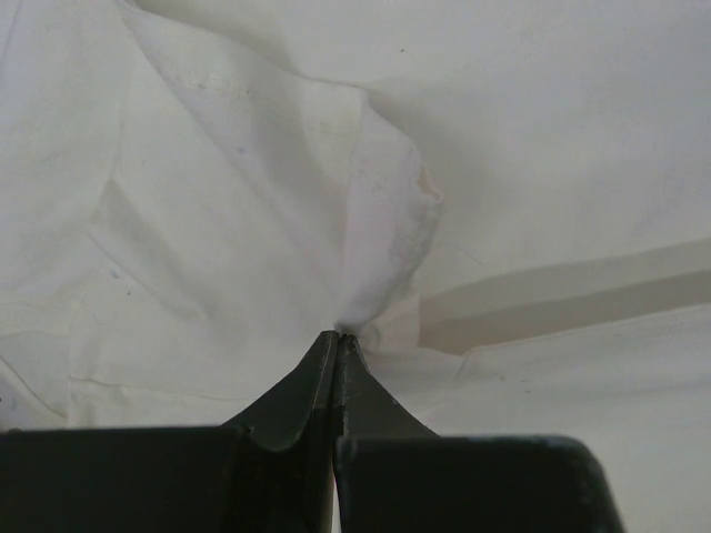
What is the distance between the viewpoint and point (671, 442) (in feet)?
0.602

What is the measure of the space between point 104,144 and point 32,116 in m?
0.037

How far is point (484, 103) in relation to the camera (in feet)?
0.503

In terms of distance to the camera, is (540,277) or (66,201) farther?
(66,201)

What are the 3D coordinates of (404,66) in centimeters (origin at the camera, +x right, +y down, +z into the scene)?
(1.5, -7.3, 15.4)

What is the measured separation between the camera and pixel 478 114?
0.508 ft

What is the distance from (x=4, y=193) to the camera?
0.209 m

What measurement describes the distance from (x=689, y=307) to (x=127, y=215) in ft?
0.786

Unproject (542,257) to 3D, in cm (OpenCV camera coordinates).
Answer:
(7.0, -0.5, 16.8)

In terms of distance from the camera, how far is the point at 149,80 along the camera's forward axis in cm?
17.5

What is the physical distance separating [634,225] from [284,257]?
0.453 ft

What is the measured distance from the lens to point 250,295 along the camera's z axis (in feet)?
0.657

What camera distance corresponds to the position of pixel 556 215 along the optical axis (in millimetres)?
161

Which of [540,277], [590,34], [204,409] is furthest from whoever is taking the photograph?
[204,409]

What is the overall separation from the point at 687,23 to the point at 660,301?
9.5 cm

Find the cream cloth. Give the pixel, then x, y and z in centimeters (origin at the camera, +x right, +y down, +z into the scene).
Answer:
(378, 222), at (0.6, -1.7, 15.5)

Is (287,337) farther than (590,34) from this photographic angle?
Yes

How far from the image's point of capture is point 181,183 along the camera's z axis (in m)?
0.188
